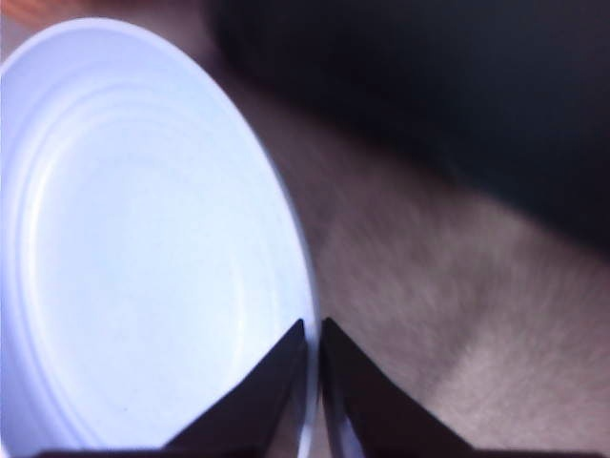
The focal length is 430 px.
1. What's the distance from my viewpoint to point <151, 165>, in inches? Number only.
6.8
2. Who's closer to the camera, point <249, 312> or point <8, 408>?
point <249, 312>
3. I'm wondering how far point <151, 165> is from point <8, 408>. In inches, please. Number only.
5.5
4. Quick one: point <358, 139> or point <35, 406>, which is farther out from the camera?
point <35, 406>
5. Find the depth of point <481, 419>. In inches, please. Number only.
6.1
6. What's the camera's distance to point <258, 153>, in inches? Number only.
5.4
7. Distance from point <358, 139> to point <258, 153>, in inches? Number only.
2.0
